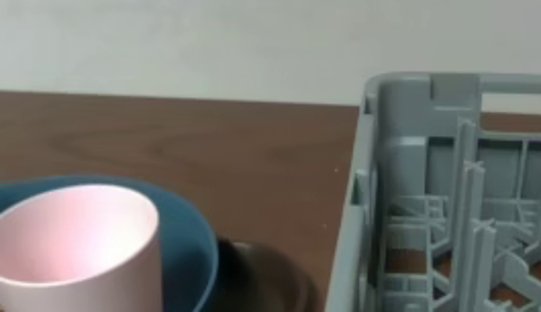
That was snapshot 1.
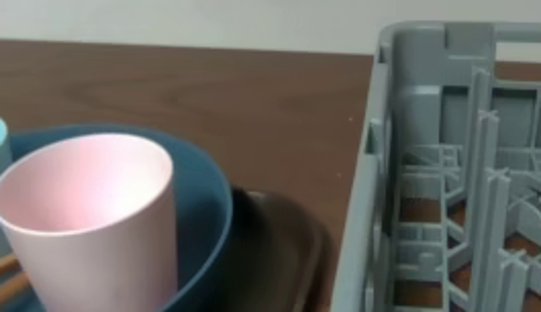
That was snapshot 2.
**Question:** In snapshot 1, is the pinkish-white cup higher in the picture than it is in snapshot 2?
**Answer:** No

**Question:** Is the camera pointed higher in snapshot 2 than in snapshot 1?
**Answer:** No

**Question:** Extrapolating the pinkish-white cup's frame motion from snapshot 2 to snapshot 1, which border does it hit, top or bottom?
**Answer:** Bottom

